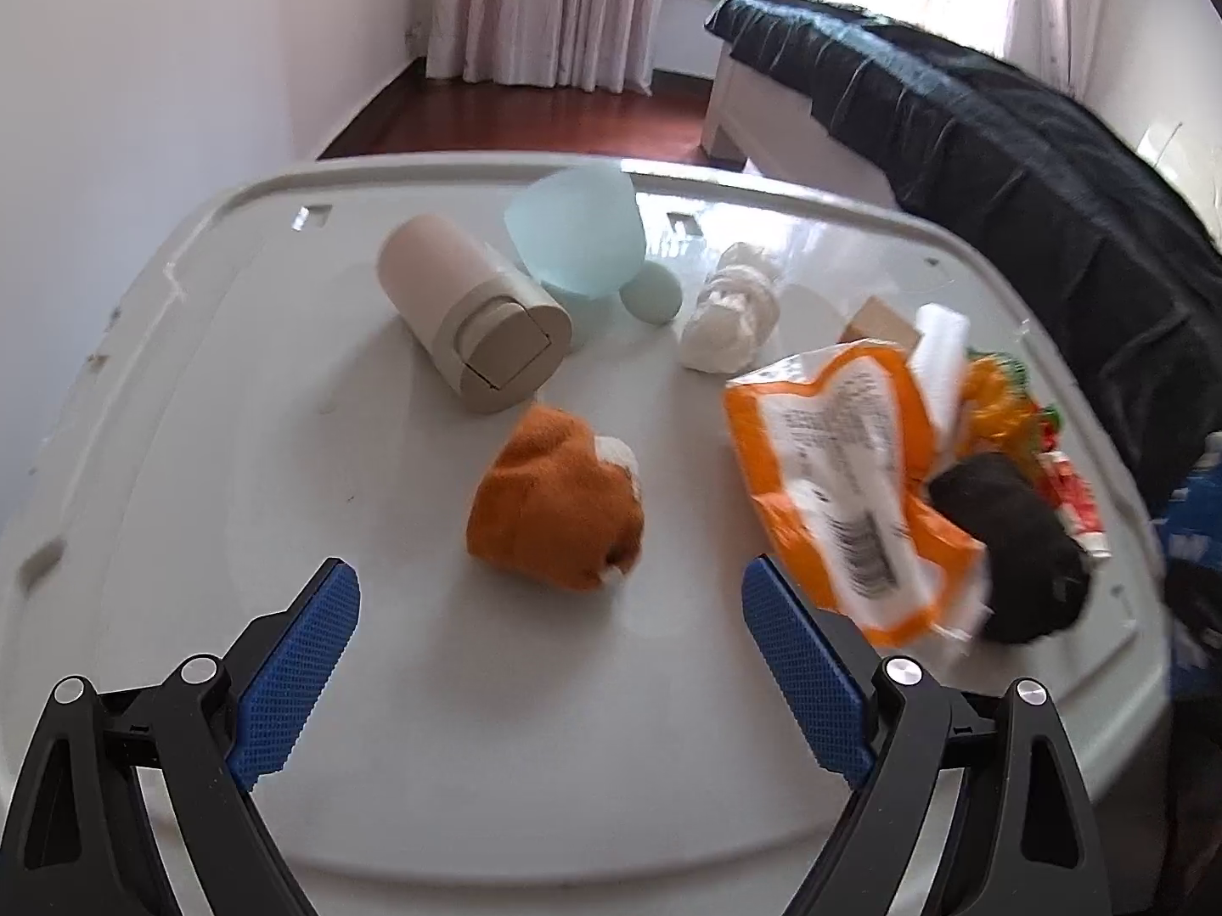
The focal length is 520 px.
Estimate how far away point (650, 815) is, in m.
0.111
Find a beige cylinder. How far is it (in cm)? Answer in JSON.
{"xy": [490, 328], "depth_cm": 16.5}
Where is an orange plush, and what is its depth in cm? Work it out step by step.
Location: (556, 512)
Endpoints: (484, 474), (642, 526)
Apparent size = √((642 - 484)² + (526 - 474)²) = 166 px
True size ≈ 4.5 cm
Distance = focal length × true size / apparent size = 520 × 4.5 / 166 = 14.1 cm
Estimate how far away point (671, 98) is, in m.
1.644
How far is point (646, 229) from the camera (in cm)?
28.7
